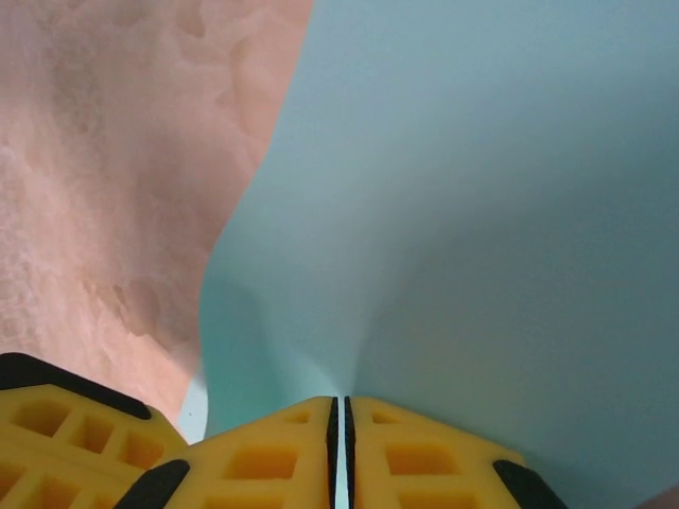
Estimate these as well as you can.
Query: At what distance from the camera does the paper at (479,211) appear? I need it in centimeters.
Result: Close to 7.4 cm.
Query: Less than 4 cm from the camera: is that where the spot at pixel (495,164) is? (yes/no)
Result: No.
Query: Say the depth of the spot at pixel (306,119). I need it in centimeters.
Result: Its depth is about 9.4 cm.
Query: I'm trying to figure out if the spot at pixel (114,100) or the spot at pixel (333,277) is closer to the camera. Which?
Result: Closer: the spot at pixel (333,277)
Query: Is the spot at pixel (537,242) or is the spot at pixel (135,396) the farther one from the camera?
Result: The spot at pixel (135,396).
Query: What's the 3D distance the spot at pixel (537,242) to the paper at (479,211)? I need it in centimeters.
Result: Just about 1.1 cm.
